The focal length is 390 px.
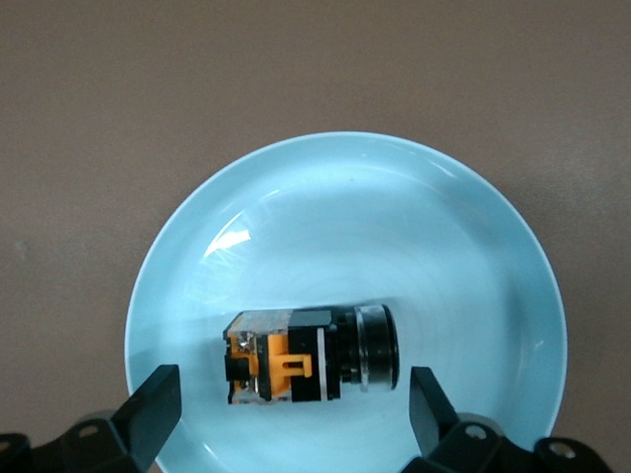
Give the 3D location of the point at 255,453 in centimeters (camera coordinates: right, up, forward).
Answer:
(-2.7, -9.9, 17.6)

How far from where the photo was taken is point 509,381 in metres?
0.171

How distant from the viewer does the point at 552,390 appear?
16.2 cm

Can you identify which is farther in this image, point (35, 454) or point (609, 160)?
point (609, 160)

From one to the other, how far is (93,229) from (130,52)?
8.4cm

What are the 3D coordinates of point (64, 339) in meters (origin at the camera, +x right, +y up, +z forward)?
(-0.119, -0.049, 0.184)

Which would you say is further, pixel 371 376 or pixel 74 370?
pixel 74 370

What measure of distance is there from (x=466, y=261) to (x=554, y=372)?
2.33 inches

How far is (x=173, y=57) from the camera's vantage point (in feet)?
0.590

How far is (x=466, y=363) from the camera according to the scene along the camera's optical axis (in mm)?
173

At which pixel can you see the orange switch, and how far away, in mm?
(304, 359), 146 mm

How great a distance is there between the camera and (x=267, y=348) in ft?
0.485

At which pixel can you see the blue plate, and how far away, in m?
[478, 237], 0.169 m

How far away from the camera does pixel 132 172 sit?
7.15 inches

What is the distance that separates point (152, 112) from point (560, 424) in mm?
241

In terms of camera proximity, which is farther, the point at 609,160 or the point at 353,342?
the point at 609,160

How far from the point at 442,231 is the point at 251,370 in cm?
9.9

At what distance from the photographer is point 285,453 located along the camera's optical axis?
6.96 inches

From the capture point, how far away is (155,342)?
171 mm
